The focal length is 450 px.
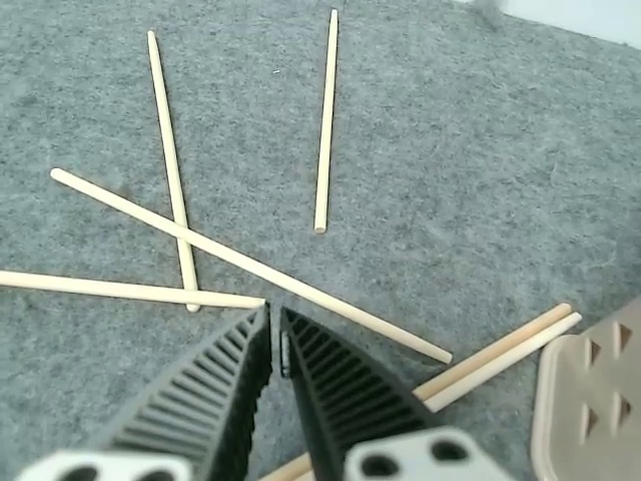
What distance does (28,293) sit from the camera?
18.6 centimetres

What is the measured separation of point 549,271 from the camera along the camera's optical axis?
228 mm

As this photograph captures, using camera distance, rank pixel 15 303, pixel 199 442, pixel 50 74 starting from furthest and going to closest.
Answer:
1. pixel 50 74
2. pixel 15 303
3. pixel 199 442

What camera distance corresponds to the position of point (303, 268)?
20.9cm

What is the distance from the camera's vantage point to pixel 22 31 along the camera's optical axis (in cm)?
26.6

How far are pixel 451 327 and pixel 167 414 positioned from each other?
0.15 meters

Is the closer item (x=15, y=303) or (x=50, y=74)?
(x=15, y=303)

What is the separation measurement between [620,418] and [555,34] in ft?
1.00

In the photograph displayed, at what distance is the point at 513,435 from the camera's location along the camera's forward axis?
183 millimetres

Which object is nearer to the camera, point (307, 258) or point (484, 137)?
point (307, 258)

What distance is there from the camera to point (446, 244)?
0.23 m

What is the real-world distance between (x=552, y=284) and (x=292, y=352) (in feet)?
0.54

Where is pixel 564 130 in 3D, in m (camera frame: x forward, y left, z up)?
(0.287, -0.155, 0.071)

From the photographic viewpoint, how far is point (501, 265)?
22.6 centimetres

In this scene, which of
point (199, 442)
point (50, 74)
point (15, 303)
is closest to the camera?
point (199, 442)

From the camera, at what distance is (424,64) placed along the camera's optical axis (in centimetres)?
30.5

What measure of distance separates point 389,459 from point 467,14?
357 mm

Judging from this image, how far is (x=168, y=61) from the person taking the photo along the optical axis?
27.0 cm

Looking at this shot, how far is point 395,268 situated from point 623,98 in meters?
0.23

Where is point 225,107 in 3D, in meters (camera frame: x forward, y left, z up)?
(0.257, 0.053, 0.077)

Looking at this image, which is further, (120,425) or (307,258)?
(307,258)

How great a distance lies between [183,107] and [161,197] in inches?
2.46

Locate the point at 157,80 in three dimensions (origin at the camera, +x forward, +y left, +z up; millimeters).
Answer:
(259, 92, 92)
